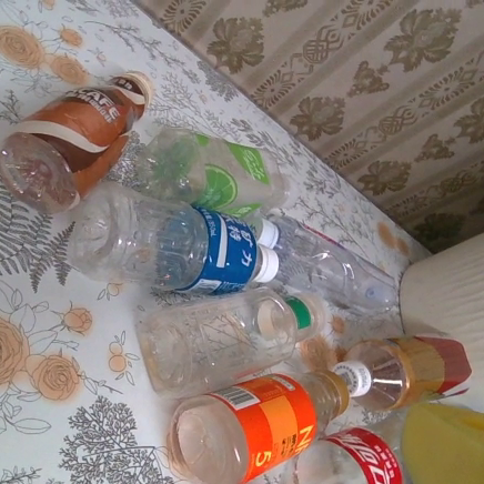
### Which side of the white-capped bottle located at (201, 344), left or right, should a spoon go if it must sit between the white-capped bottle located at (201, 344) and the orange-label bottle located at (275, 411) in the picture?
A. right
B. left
A

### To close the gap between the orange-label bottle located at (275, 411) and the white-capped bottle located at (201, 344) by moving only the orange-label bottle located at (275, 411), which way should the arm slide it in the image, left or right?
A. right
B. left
B

